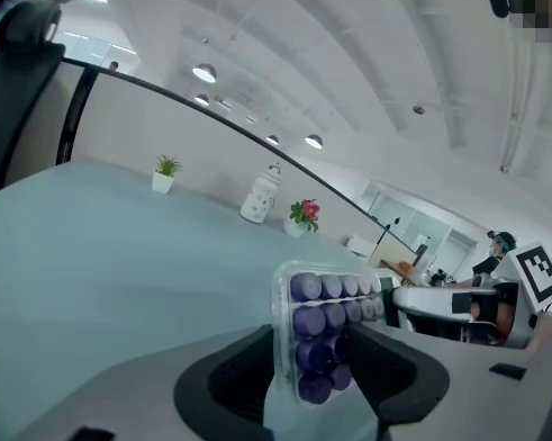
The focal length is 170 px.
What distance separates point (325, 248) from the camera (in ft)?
2.226

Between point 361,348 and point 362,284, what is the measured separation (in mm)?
54

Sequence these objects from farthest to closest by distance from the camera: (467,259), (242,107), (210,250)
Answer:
(242,107) > (467,259) > (210,250)

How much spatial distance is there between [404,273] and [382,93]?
355.7 cm

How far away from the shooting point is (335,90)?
10.958ft

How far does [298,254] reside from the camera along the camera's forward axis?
1.513ft

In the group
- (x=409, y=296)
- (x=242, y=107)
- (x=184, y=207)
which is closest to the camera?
(x=409, y=296)

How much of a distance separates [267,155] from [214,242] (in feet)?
1.327

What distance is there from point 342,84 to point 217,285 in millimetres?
4431

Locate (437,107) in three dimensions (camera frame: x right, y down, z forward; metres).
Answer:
(2.660, -2.128, 1.883)

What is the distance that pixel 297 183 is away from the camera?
0.707m

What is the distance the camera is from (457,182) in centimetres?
216.7

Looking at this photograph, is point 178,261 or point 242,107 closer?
point 178,261

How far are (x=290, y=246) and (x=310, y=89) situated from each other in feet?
15.413

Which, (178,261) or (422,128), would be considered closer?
(178,261)

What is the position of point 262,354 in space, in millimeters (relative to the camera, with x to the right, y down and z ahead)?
(-11, 77, 81)

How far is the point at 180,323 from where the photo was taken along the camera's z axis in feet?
0.470

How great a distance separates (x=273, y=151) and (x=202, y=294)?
550 millimetres

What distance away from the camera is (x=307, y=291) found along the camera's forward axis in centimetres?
10.1

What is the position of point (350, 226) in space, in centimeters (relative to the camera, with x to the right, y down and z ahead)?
(45.2, 3.2, 97.3)

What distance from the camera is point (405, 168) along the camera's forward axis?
10.304ft

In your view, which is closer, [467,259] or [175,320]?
[175,320]

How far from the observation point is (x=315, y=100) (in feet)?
13.159
